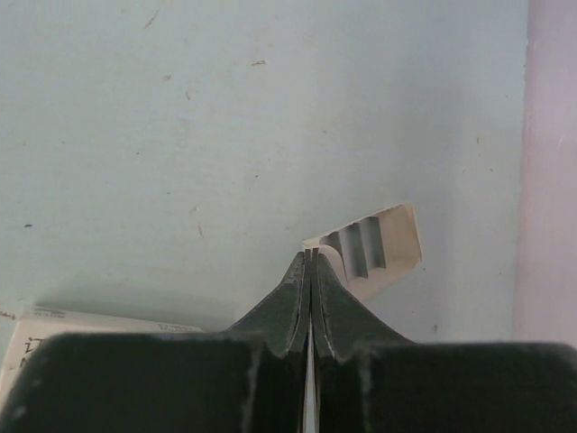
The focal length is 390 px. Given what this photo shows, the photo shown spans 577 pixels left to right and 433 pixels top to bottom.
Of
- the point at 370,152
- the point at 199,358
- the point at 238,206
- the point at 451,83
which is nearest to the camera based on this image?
the point at 199,358

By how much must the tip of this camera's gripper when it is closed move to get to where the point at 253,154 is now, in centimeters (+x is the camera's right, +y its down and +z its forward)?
(-2.2, -4.2, 0.7)

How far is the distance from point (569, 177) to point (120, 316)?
0.884ft

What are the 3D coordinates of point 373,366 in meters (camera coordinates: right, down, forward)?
(0.007, 0.012, 0.031)

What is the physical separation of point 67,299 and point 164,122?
6.5 centimetres

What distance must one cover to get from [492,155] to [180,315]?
21.4cm

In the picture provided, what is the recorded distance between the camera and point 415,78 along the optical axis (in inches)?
8.06

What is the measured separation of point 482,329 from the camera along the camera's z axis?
0.798ft

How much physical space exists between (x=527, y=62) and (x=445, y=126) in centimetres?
11.0

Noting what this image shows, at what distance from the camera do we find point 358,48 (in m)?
0.18

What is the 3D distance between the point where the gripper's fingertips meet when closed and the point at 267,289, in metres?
0.02

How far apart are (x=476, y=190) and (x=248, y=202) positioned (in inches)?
6.17

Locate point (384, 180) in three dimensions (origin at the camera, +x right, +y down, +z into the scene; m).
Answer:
(0.049, -0.018, 0.194)

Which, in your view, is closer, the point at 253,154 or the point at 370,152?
the point at 253,154

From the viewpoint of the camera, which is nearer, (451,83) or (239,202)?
(239,202)

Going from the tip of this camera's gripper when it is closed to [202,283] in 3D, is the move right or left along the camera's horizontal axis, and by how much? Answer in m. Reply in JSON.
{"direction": "left", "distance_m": 0.040}

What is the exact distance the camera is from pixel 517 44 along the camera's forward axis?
0.851 feet

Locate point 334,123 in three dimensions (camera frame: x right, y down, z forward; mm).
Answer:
(21, -43, 177)

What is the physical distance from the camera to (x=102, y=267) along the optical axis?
0.422 feet

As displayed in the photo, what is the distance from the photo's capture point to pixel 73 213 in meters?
0.12

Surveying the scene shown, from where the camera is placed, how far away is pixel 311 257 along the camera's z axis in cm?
13.6

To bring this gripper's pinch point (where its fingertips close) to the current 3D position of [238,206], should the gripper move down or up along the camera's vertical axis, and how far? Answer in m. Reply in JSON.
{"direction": "up", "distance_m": 0.021}

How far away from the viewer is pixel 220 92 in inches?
5.85

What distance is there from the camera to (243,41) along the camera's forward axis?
0.501 ft

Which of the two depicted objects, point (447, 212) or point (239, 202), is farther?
point (447, 212)

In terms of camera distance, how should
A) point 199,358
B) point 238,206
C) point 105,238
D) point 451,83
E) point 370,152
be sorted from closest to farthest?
point 199,358 < point 105,238 < point 238,206 < point 370,152 < point 451,83

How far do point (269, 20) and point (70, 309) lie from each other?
0.13m
